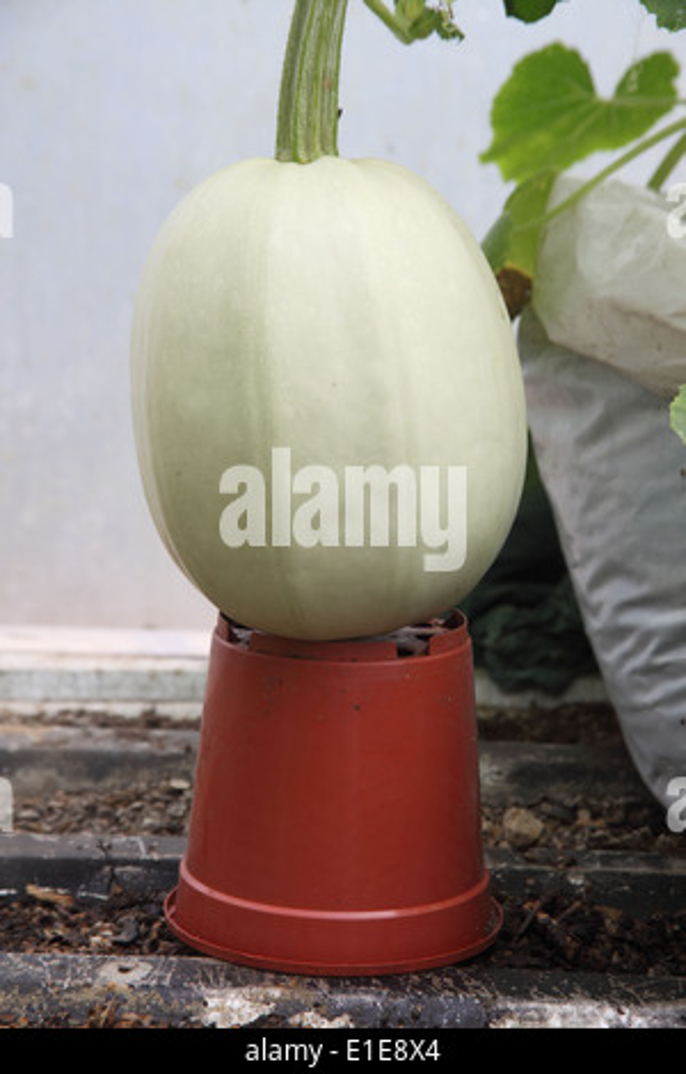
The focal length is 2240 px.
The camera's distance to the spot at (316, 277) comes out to 97.7 centimeters.
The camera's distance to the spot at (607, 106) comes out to 132.0 centimeters.
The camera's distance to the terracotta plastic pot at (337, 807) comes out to 103.3 centimeters.
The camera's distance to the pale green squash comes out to 97.6 centimeters.
